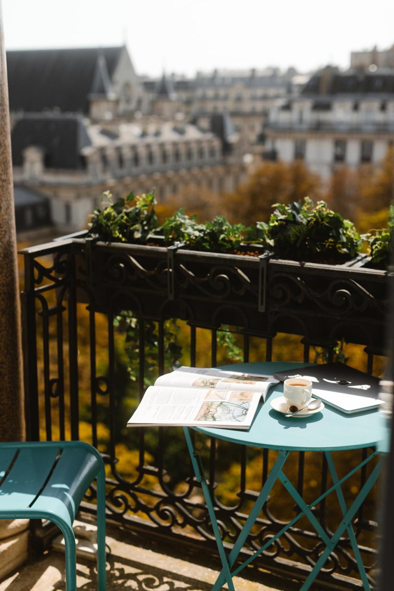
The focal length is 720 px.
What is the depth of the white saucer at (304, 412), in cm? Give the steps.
Edge pixels: (270, 404), (324, 407)
Real size across the line of sight ~ 17.7 cm
Size in the image = sqrt((324 - 270)**2 + (407 - 404)**2) = 54 px
Distance = focal length * real size / size in the image = 720 * 17.7 / 54 = 236.0 cm
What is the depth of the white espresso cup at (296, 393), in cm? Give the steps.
Edge pixels: (298, 377), (298, 410)
Real size across the line of sight ~ 10.6 cm
Size in the image = 410 - 377 = 33 px
Distance = focal length * real size / size in the image = 720 * 10.6 / 33 = 231.3 cm
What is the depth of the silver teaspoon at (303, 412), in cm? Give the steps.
Edge pixels: (285, 416), (321, 400)
Real size across the line of sight ~ 13.0 cm
Size in the image = sqrt((321 - 285)**2 + (416 - 400)**2) = 39 px
Distance = focal length * real size / size in the image = 720 * 13.0 / 39 = 240.0 cm
